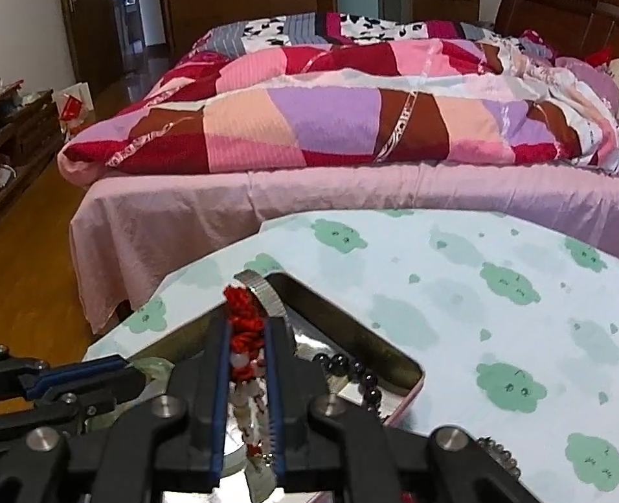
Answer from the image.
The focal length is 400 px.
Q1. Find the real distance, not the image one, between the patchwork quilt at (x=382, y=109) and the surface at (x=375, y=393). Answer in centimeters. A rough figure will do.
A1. 74

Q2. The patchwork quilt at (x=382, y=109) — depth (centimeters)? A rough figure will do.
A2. 86

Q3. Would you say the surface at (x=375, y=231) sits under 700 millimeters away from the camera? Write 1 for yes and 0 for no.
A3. 1

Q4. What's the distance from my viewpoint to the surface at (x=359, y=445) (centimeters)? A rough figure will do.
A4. 7

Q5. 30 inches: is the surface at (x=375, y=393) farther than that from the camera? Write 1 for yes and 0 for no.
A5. 0

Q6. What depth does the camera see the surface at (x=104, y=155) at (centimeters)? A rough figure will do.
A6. 81

